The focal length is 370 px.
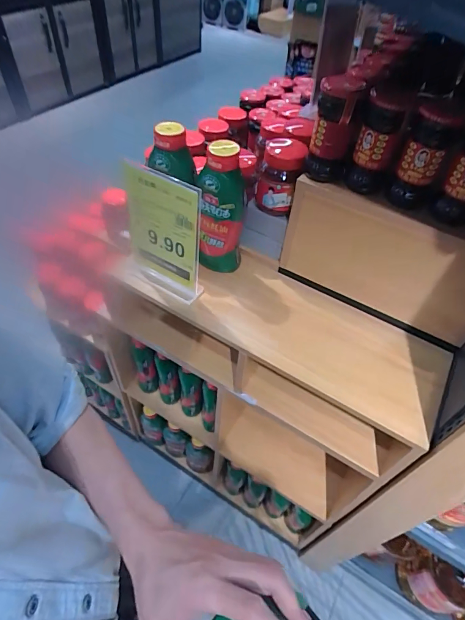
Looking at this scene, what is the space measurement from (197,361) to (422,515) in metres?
0.484

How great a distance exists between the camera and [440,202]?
53.4 centimetres

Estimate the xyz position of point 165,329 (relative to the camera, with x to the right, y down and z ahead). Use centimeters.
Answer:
(-15.0, 4.3, 83.6)

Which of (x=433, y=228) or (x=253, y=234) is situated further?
(x=253, y=234)

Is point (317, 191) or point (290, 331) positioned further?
point (290, 331)

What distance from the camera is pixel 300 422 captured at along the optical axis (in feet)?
2.352

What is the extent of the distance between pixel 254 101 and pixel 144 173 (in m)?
0.502

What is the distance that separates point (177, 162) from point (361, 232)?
0.327 metres

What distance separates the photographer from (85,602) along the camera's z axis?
1.060 feet

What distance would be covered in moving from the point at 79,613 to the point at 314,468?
77.6 centimetres

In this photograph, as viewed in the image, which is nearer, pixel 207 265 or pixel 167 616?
pixel 167 616

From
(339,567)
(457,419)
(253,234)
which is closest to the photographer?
(457,419)

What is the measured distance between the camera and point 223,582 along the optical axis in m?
0.287

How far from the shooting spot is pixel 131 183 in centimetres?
60.7

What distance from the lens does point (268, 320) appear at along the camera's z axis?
671 mm

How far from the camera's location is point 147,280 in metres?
0.719

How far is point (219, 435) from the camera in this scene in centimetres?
102.0

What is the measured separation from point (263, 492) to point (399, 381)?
2.407 feet

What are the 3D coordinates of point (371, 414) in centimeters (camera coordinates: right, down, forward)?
(20.8, 15.7, 56.1)

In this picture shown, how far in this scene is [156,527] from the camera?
0.345 metres

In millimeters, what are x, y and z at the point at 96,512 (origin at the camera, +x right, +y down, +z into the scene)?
(-133, 198, 366)

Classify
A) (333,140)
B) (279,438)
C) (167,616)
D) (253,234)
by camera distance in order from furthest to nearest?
(279,438) > (253,234) > (333,140) > (167,616)

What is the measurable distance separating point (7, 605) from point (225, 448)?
0.837 m
